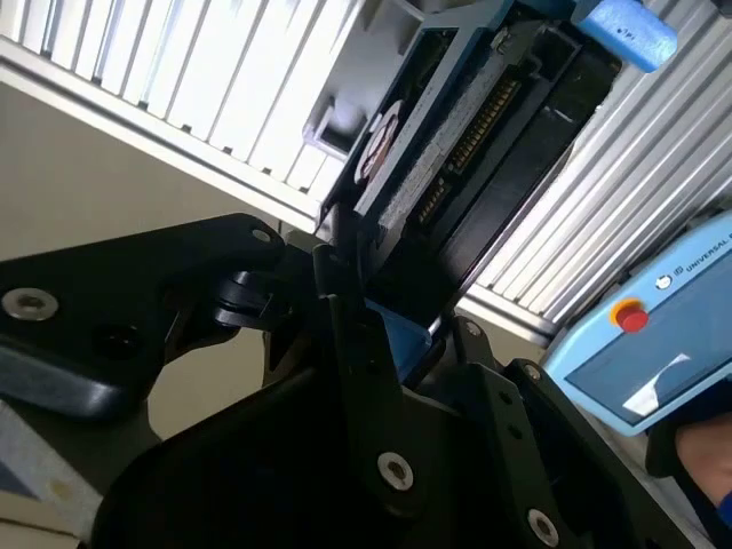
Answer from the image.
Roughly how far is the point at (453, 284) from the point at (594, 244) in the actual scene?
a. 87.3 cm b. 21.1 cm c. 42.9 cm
c
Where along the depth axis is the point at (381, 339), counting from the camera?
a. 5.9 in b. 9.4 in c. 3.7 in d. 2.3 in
c
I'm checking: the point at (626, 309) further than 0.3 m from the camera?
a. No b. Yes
b
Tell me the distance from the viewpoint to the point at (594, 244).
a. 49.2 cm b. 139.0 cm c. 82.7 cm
a
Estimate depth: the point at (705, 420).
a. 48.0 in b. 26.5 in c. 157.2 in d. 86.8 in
b
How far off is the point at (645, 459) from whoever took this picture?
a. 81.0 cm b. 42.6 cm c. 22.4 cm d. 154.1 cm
a
